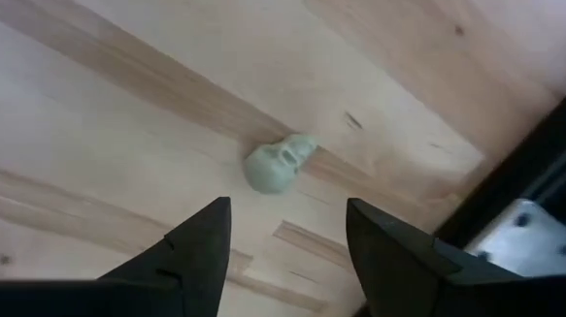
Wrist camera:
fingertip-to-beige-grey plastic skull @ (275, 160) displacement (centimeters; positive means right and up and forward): [-1, +1, +4]
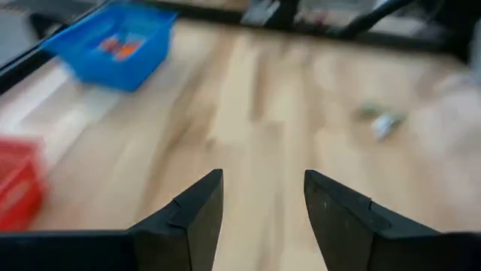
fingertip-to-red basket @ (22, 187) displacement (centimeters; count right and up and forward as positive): [-18, -4, +6]
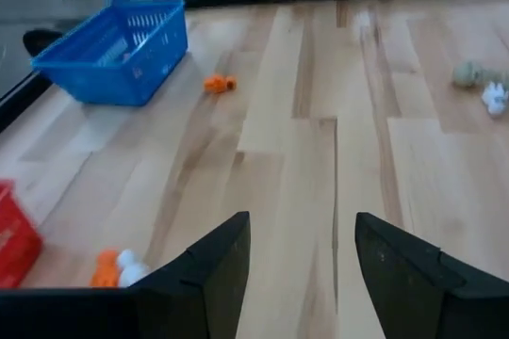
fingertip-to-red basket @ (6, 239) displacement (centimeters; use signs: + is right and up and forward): [-18, -5, +7]
